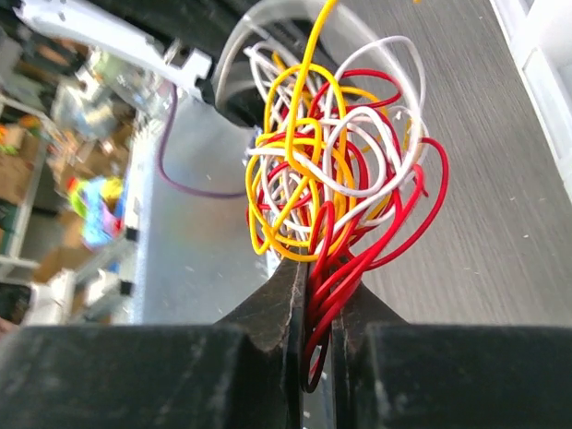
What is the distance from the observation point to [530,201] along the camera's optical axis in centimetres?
30.5

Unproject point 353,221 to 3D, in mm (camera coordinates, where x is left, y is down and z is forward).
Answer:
(-20, 2, 117)

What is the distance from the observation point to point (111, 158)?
3351 millimetres

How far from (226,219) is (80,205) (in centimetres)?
273.6

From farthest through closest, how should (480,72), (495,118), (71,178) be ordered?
1. (71,178)
2. (480,72)
3. (495,118)

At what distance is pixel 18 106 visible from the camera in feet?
13.090

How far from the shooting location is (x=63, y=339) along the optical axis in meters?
0.036

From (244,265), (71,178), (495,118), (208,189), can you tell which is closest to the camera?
(495,118)

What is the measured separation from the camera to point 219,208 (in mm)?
651

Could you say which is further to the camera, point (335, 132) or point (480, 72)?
point (480, 72)

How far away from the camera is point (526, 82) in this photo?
300 millimetres

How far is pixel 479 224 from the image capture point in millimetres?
332

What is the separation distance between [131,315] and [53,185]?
144.98 inches

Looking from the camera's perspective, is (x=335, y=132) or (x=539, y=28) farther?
(x=539, y=28)

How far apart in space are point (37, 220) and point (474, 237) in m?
4.150

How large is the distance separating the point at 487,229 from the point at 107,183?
283.0 centimetres

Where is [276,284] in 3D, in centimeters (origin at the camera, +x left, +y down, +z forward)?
(0.2, 1.9, 10.6)

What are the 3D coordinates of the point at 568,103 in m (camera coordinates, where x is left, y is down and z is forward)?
(-0.208, -0.082, 0.271)

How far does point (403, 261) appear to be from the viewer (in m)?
0.379

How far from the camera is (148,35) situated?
43.8 centimetres

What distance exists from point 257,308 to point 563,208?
11.65 inches

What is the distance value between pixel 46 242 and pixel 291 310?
4.200 metres

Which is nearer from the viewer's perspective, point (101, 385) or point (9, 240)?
point (101, 385)
